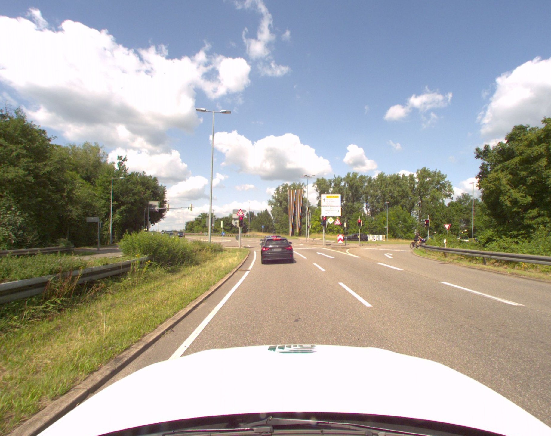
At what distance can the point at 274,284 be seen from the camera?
8.96 meters

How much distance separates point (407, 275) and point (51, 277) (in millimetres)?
10289

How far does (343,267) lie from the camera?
1299cm

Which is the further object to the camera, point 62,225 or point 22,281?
point 62,225

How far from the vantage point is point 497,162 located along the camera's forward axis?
29.2 metres

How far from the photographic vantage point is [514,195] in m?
20.8

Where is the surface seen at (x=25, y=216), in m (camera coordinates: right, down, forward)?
(-16.81, -0.05, 20.48)

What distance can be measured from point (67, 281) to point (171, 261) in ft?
18.7

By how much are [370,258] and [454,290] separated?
31.9 ft

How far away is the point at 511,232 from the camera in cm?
2234

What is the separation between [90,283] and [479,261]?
53.4 ft

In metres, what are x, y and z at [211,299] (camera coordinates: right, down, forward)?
(-1.54, 1.94, 7.01)

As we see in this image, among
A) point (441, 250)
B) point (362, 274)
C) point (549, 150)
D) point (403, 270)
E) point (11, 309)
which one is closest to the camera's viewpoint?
point (11, 309)

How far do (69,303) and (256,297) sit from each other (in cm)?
374

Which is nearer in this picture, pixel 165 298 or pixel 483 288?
pixel 165 298

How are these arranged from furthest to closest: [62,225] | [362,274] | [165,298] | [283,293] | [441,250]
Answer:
[62,225] > [441,250] > [362,274] > [283,293] > [165,298]

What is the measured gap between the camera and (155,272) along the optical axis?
856 cm

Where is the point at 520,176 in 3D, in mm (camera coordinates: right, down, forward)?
(20394, -3362, 23570)

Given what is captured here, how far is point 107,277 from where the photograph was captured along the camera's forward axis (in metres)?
7.01

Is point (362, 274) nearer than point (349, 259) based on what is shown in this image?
Yes

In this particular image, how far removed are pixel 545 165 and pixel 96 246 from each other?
44.6 metres

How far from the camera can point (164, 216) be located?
185 ft

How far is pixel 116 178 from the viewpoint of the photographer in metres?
38.1
